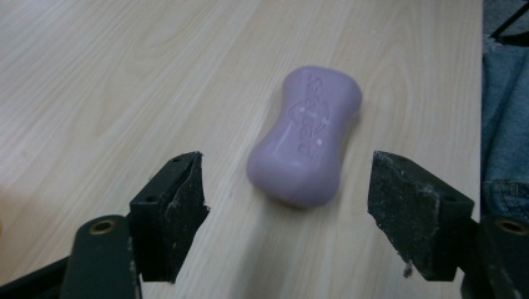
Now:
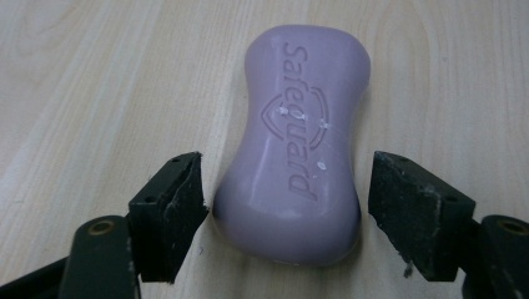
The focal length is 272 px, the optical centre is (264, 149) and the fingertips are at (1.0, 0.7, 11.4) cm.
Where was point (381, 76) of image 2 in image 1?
[371, 111]
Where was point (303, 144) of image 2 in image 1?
[310, 129]
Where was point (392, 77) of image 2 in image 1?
[378, 113]
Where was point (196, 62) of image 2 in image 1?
[249, 81]
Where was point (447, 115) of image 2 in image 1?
[411, 142]
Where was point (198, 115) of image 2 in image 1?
[245, 113]
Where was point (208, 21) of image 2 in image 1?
[262, 58]
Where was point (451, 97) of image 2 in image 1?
[416, 132]
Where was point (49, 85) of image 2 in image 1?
[149, 79]
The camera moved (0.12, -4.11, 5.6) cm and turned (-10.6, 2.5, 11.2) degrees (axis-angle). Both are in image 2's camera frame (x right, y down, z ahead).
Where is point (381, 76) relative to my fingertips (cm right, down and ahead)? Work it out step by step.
Match in image 1: (371, 111)
Lens distortion: small
With the camera's turn undone = (371, 111) rotated by (10.6, -2.5, -11.2) degrees = (348, 39)
Shift in y = 39 − 76 = -37 px
Pixels from centre = 39 − 149 = -110 px
Depth = (focal length × move down − pixels from centre × move ahead) / shift = (272 × (-4.11) − (-110) × 5.6) / (-37) = (-1117.92 − (-616)) / (-37) = -501.92 / (-37) = 13.6 cm
Right of the camera = (x − centre x) × depth / focal length = (381 − 264) × 13.6 / 272 = 5.9 cm
Down from the camera = (y − centre y) × depth / focal length = (76 − 149) × 13.6 / 272 = -3.6 cm
Offset = (right, down, depth) − fingertips = (5.9, -3.6, 13.6) − (1.0, 0.7, 11.4) = (4.9, -4.3, 2.2) cm
Between the fingers? no
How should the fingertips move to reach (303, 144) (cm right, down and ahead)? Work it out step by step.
Match in image 1: (310, 129)
Lens distortion: small
With the camera's turn undone = (310, 129) rotated by (10.6, -2.5, -11.2) degrees = (289, 70)
Shift in y = 70 − 144 = -74 px
Pixels from centre = 70 − 149 = -79 px
Depth = (focal length × move down − pixels from centre × move ahead) / shift = (272 × (-4.11) − (-79) × 5.6) / (-74) = (-1117.92 − (-442.4)) / (-74) = -675.52 / (-74) = 9.1 cm
Right of the camera = (x − centre x) × depth / focal length = (303 − 264) × 9.1 / 272 = 1.3 cm
Down from the camera = (y − centre y) × depth / focal length = (144 − 149) × 9.1 / 272 = -0.2 cm
Offset = (right, down, depth) − fingertips = (1.3, -0.2, 9.1) − (1.0, 0.7, 11.4) = (0.3, -0.9, -2.3) cm
Between the fingers? maybe
